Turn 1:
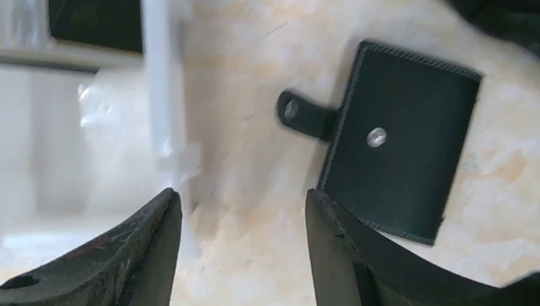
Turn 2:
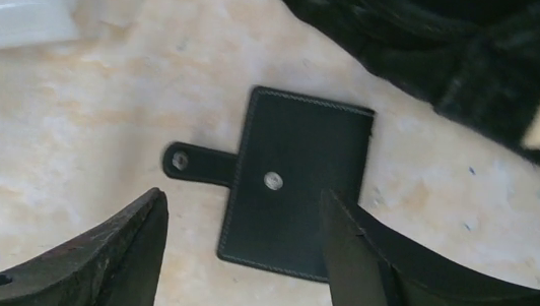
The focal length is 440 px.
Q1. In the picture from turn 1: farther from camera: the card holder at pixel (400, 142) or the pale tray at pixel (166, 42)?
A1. The card holder

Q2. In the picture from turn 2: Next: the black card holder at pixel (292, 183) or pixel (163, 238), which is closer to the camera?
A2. Pixel (163, 238)

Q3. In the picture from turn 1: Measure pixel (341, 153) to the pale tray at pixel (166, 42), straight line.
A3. 11.7 cm

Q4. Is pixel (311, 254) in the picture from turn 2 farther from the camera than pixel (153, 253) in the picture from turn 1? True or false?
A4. True

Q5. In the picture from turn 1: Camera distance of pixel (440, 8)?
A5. 26.9 cm

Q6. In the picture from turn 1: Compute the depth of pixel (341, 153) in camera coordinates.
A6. 25.6 cm

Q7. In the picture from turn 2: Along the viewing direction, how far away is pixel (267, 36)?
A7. 27.6 cm

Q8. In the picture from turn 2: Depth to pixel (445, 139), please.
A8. 27.4 cm

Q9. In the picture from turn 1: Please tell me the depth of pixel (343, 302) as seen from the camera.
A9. 9.5 cm

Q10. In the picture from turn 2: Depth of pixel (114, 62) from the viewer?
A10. 27.7 cm

